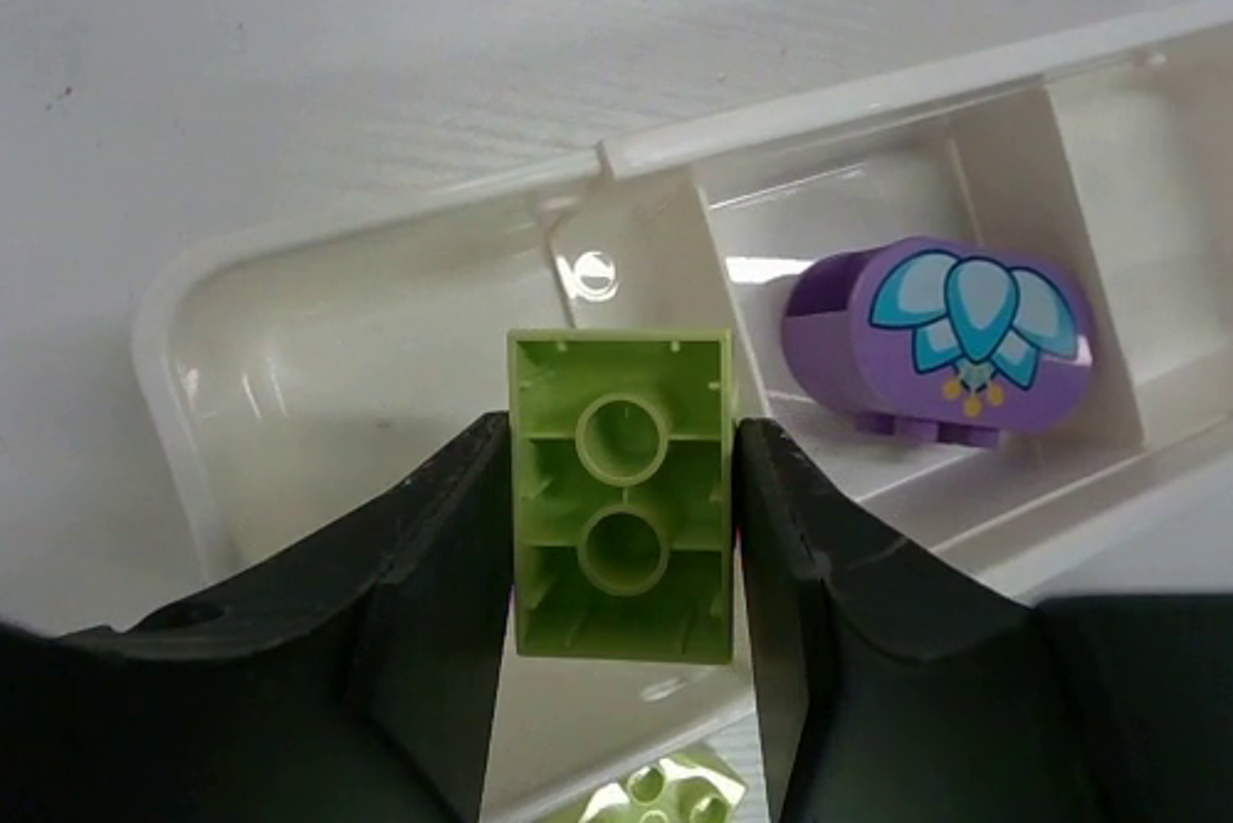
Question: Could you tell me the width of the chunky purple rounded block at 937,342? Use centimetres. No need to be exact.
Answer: approximately 4 centimetres

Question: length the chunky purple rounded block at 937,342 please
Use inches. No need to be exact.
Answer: approximately 3 inches

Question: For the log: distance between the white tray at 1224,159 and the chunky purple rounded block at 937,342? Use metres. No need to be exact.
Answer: approximately 0.13 metres

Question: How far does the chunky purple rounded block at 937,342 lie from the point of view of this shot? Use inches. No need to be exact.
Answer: approximately 8 inches

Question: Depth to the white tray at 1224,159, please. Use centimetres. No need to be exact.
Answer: approximately 27 centimetres

